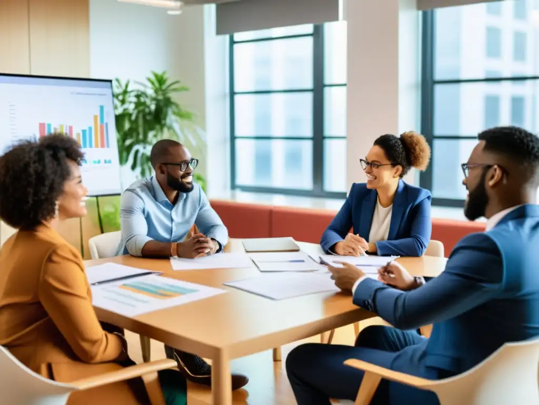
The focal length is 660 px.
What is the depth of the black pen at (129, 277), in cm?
252.3
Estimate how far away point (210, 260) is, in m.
2.82
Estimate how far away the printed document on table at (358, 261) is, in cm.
281.2
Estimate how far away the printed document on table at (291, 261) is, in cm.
283.0
